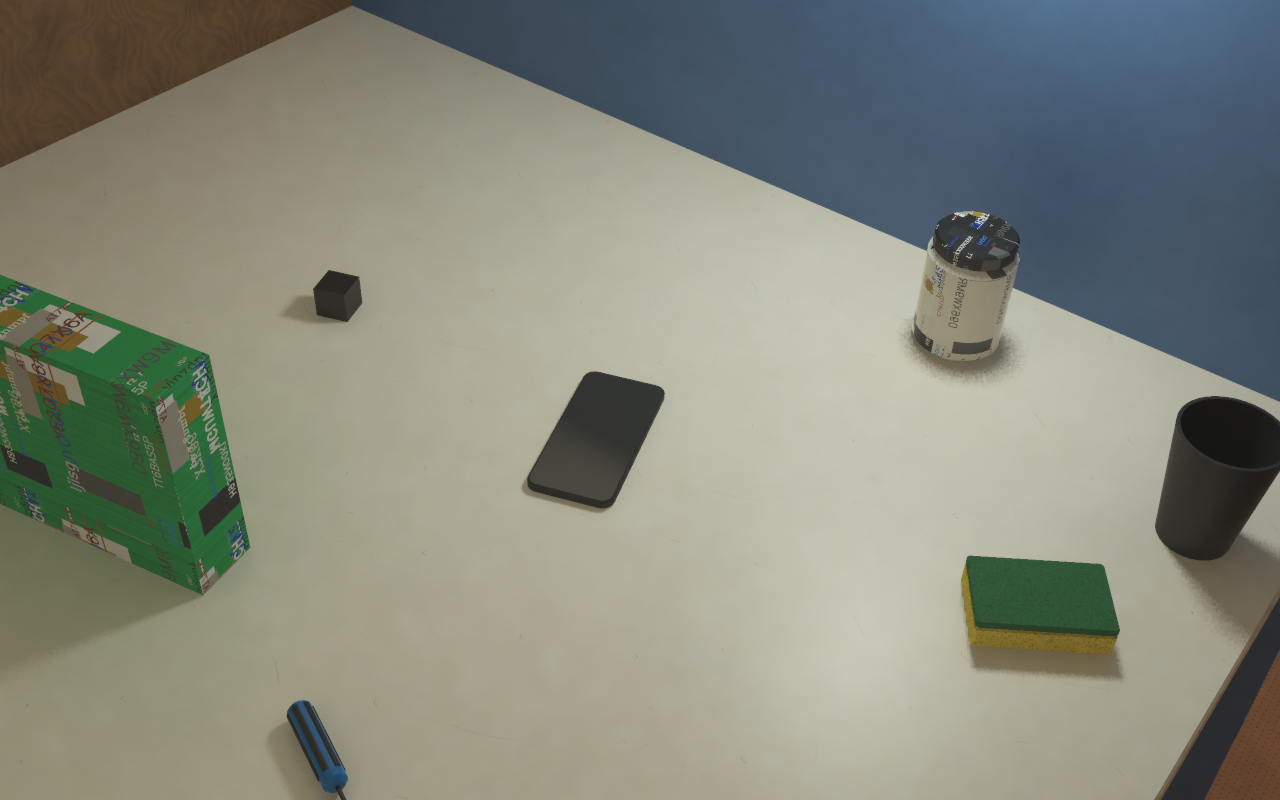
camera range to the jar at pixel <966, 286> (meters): 1.21
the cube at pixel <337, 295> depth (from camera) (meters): 1.27
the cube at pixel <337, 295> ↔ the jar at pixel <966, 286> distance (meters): 0.54
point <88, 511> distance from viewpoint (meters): 1.04
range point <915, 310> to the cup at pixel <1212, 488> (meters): 0.33
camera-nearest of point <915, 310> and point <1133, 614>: point <1133, 614>
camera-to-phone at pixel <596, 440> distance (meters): 1.16
